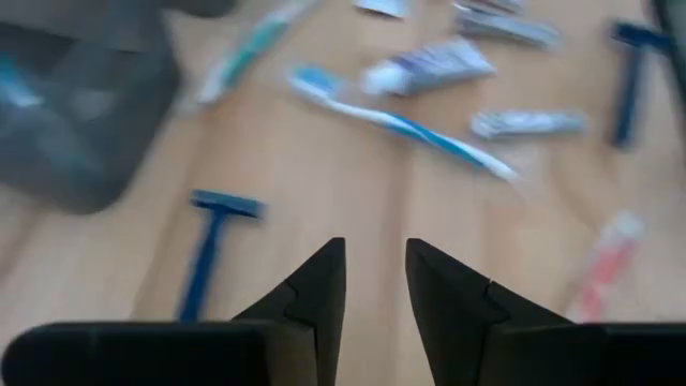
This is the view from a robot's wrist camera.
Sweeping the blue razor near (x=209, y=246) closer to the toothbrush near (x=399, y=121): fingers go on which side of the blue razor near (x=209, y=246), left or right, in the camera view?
left
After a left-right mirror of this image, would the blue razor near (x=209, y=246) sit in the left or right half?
right
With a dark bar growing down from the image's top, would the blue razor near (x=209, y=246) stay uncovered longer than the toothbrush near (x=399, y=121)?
yes
